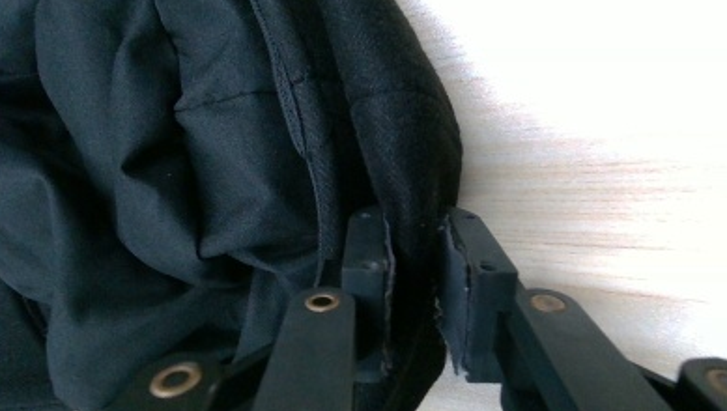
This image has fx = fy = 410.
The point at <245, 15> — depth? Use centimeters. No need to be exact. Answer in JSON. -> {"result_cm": 11}
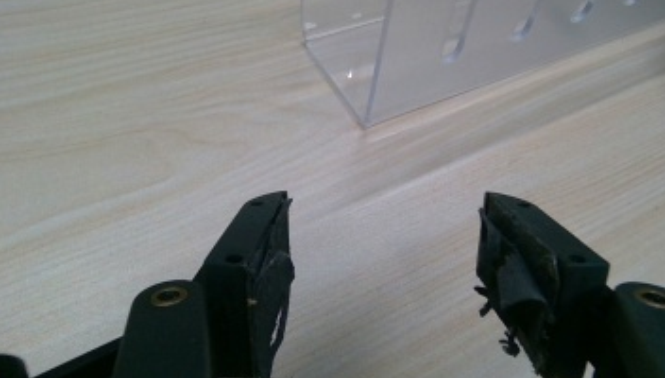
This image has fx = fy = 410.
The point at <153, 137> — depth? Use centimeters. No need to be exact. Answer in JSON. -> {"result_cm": 18}
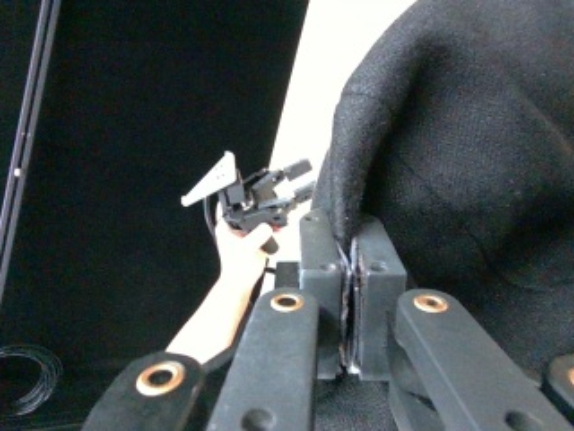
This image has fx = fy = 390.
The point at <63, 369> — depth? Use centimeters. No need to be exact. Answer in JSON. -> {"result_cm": 134}
